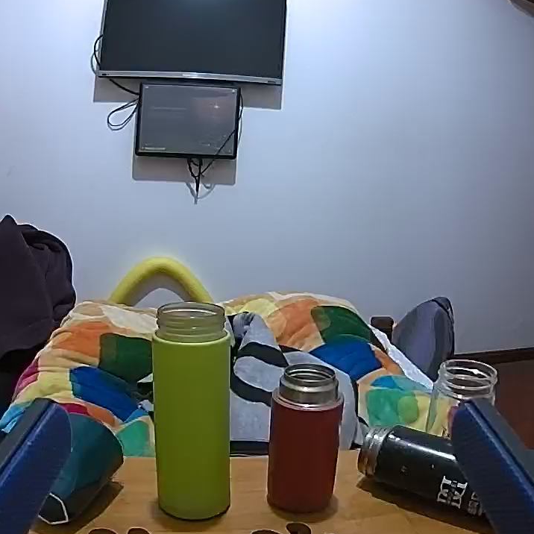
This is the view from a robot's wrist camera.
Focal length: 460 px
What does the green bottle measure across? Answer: 0.058m
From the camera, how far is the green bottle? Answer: 0.330m
